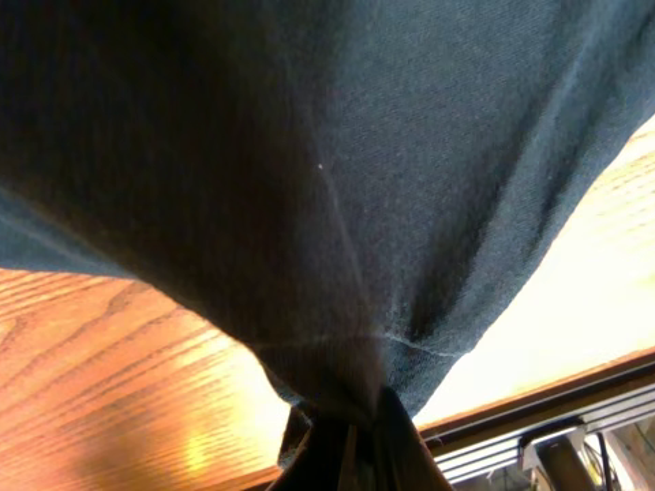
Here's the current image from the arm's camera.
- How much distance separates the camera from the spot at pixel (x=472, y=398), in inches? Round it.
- Approx. 11 inches
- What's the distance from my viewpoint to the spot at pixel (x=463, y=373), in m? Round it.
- Approx. 0.25 meters
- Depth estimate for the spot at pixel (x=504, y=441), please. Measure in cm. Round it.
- Approx. 29 centimeters
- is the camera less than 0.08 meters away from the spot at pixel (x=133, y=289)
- Nope
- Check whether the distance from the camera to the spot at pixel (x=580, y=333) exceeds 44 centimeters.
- Nope
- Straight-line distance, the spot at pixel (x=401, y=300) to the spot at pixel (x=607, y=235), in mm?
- Approx. 108 millimeters
